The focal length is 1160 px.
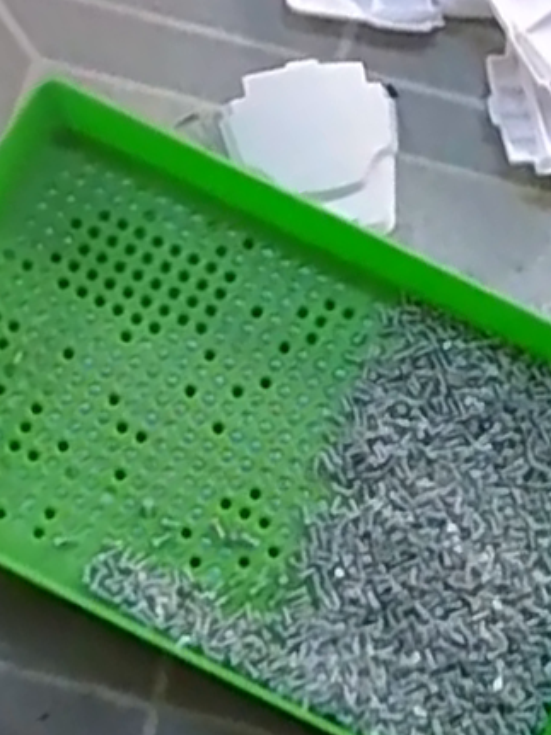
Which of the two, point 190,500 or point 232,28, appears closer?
point 190,500

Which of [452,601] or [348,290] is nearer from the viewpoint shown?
[452,601]

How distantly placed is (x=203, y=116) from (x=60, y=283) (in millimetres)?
81

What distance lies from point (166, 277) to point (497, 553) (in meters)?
0.14

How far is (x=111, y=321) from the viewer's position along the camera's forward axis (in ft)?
1.28

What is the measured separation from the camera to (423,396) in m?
0.38

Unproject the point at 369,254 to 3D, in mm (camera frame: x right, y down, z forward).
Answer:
(31, -37, 381)

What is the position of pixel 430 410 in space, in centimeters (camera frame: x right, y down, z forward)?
(5.1, 1.4, 38.0)

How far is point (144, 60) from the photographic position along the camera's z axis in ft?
1.39

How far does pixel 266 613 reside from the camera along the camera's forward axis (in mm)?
364

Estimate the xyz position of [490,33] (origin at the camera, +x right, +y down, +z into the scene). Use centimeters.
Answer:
(7.9, -12.3, 42.2)

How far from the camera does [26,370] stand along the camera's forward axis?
384mm

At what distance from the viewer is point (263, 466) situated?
37.9cm

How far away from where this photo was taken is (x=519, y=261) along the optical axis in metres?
0.41

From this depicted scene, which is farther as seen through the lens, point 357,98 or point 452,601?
point 357,98

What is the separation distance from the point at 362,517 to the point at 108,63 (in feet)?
0.61

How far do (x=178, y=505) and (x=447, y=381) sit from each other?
0.319ft

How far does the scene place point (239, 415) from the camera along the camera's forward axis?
383mm

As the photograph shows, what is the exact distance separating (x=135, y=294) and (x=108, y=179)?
0.140 ft

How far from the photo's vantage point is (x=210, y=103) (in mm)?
418

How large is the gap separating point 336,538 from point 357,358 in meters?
0.06
